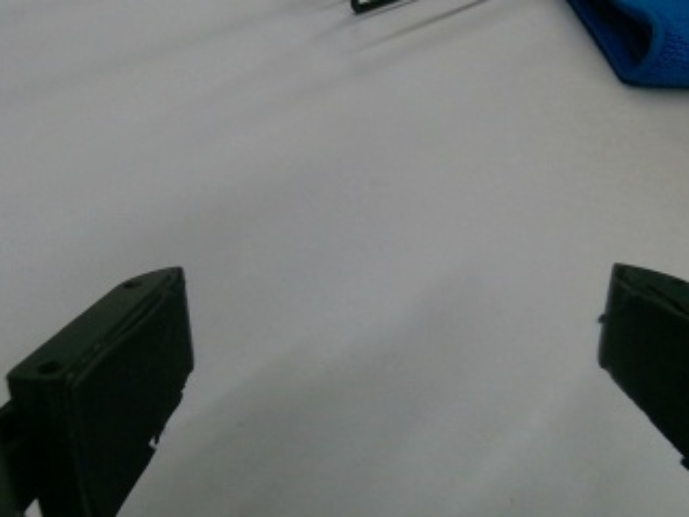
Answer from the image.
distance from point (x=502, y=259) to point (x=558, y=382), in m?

0.044 m.

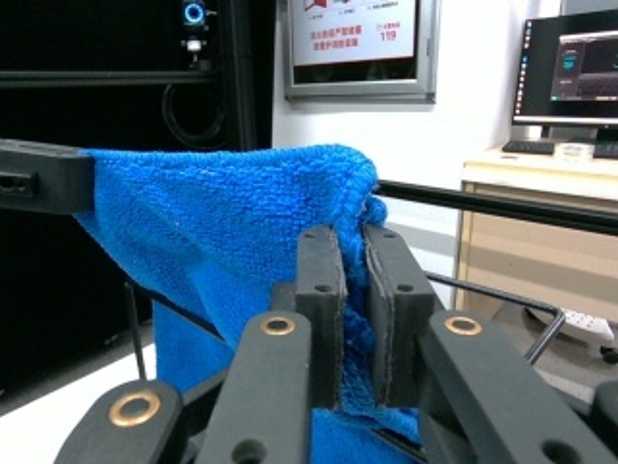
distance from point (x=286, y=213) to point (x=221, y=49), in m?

1.433 m.

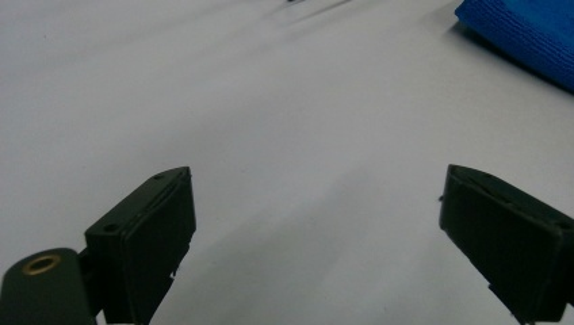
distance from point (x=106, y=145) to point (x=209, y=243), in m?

0.080 m.

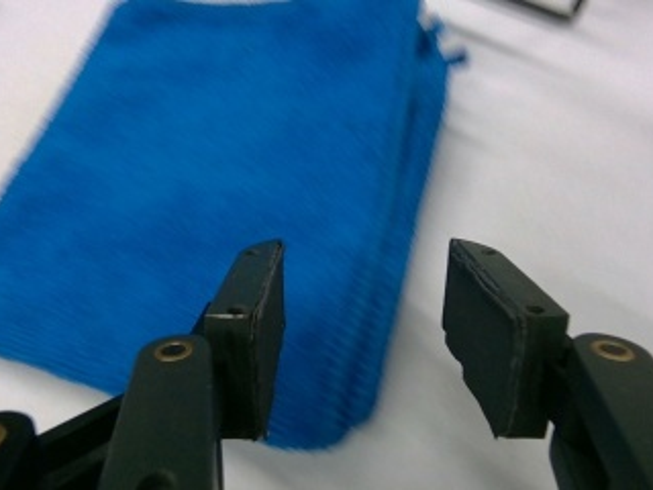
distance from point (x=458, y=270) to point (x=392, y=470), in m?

0.060 m.

